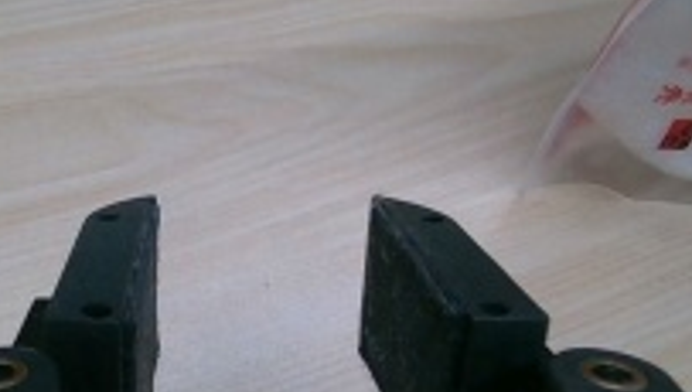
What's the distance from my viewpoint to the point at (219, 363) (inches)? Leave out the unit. 6
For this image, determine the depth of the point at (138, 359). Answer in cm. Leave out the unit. 8
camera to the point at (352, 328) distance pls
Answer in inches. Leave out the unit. 7
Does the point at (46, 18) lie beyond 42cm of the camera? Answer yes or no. No
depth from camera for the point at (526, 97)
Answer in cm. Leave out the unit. 24
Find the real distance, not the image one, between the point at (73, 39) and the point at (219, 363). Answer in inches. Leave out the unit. 5
